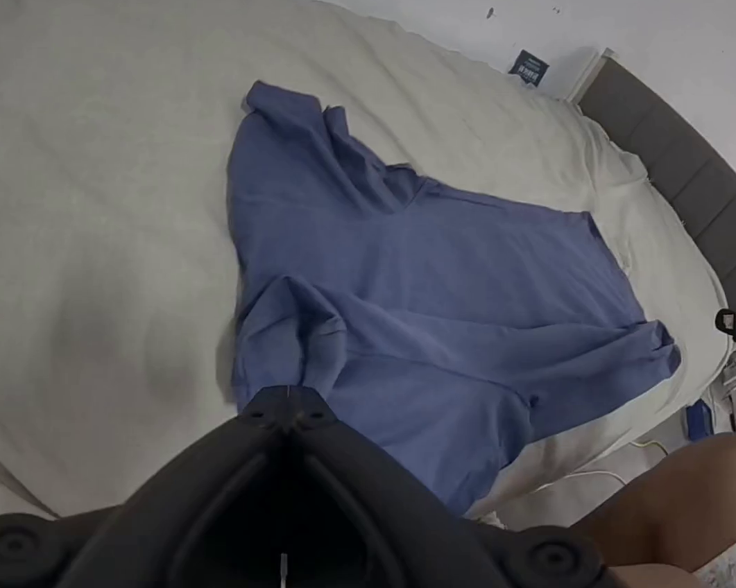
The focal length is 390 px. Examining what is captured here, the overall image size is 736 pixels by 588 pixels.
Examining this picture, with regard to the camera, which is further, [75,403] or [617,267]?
[617,267]

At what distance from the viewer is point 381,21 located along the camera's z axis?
3.127 ft

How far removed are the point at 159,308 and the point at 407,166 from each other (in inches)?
12.55

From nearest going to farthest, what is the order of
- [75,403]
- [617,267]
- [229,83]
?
[75,403] → [229,83] → [617,267]

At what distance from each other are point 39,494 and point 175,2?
0.702m

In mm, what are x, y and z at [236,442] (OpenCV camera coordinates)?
(-28, 34, 82)

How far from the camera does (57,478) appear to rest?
0.154 metres

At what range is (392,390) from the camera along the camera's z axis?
0.903ft

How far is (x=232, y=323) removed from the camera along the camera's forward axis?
0.249 metres

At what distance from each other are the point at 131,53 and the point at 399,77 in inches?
18.60

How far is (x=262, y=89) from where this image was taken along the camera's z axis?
1.262 feet

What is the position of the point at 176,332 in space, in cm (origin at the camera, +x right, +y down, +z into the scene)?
(-11.8, 2.7, 22.6)

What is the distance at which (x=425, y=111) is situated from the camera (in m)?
0.593

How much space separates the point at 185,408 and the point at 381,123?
43.1 cm

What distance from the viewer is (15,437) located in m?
0.148

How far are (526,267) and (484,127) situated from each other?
36.4cm

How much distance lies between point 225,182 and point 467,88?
28.91 inches

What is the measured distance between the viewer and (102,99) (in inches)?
11.36

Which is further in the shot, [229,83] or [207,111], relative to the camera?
[229,83]

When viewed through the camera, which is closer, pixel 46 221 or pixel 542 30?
pixel 46 221

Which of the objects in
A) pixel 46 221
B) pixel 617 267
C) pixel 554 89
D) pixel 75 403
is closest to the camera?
pixel 75 403

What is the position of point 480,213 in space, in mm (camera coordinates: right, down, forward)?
(140, -95, 468)

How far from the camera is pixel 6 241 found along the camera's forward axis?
18.4 cm
